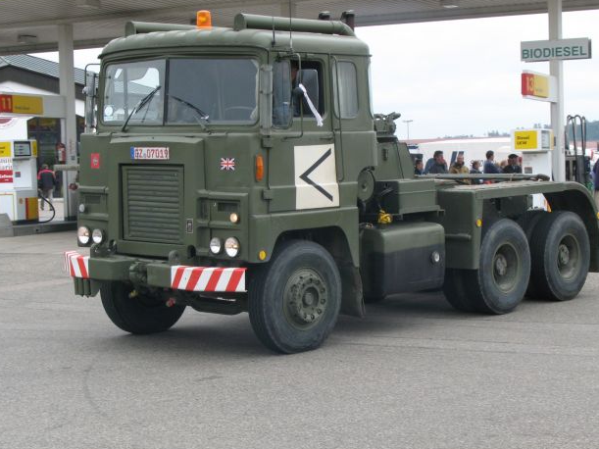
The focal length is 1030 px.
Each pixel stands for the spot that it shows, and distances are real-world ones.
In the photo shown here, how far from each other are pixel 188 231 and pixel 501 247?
397cm

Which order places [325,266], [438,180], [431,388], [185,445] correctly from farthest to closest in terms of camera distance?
[438,180] > [325,266] > [431,388] > [185,445]

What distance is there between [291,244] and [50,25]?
1840 cm

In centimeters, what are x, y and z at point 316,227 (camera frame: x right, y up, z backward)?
(15, -3, -902)

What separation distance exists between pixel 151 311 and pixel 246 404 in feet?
10.3

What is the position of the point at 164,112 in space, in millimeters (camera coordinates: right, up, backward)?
(-1167, 968, -8917)

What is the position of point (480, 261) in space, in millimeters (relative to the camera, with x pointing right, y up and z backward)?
(1852, -376, -10573)

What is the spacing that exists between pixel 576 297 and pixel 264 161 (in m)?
5.38

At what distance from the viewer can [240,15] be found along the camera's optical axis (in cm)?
874

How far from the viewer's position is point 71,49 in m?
24.8

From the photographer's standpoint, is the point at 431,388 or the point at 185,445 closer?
the point at 185,445

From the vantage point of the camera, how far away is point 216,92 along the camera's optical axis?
8690mm

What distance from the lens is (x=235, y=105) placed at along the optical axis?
8.60 metres

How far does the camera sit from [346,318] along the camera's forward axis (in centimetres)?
1089

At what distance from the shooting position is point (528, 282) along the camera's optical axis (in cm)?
1169

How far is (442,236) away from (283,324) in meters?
2.36

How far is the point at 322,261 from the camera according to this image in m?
8.89

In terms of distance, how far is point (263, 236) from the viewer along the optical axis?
27.3 feet

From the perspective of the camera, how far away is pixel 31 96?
23.3m

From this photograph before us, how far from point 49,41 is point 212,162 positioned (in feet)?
73.8

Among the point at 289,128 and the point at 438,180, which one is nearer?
the point at 289,128

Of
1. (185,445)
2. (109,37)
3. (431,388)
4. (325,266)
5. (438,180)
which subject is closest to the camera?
(185,445)

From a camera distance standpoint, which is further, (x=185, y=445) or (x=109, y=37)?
(x=109, y=37)
